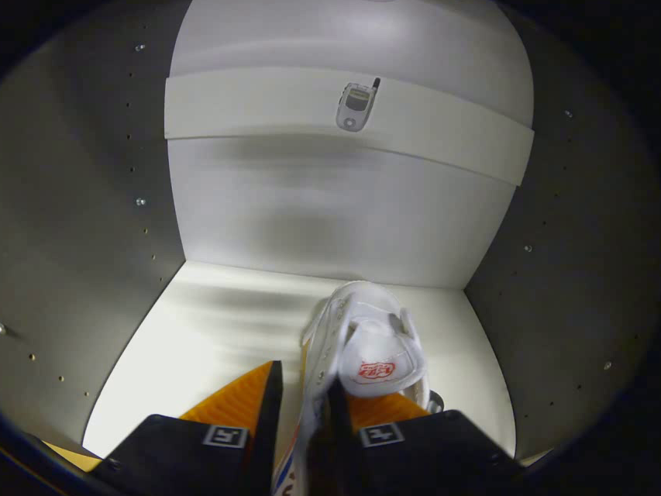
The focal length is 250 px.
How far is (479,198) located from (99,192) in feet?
1.09

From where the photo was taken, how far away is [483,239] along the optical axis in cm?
25.4

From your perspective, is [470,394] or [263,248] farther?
[263,248]

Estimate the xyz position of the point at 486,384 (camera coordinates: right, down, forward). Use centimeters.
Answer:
(15.3, 14.4, 17.2)

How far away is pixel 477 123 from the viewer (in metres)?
0.18

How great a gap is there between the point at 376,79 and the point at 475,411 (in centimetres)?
33.2

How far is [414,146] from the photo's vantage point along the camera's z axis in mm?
200

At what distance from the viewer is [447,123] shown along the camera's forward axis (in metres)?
0.18

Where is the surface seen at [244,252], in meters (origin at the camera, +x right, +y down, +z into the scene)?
(-0.092, 0.005, 0.263)

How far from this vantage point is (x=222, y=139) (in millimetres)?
193

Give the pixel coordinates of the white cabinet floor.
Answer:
(207, 331)

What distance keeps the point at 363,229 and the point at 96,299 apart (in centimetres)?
24.7

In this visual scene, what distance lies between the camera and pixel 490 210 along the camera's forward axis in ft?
0.77

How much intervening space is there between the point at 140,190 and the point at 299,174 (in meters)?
0.14

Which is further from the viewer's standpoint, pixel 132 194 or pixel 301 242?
pixel 301 242

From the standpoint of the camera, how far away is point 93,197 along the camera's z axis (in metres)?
0.11

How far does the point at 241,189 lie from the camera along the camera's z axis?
0.732ft
